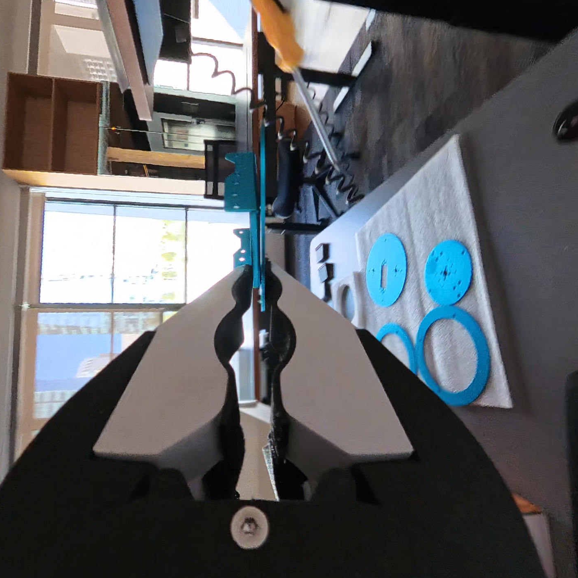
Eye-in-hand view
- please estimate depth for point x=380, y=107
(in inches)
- about 78.3 inches
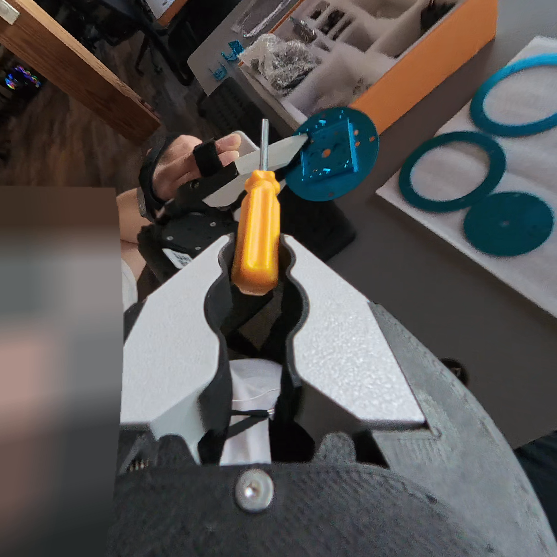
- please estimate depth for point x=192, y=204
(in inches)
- about 10.5 inches
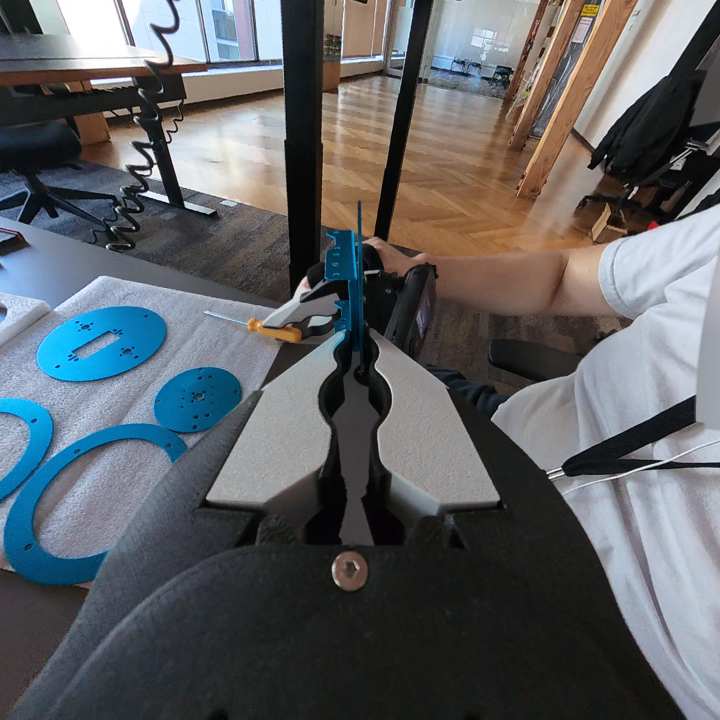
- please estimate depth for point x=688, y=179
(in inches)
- about 106.0 inches
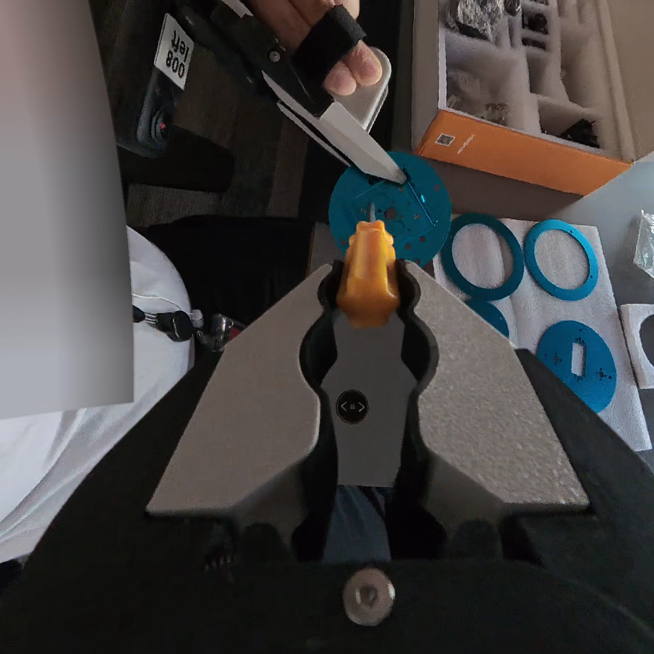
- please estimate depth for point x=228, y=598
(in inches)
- about 2.1 inches
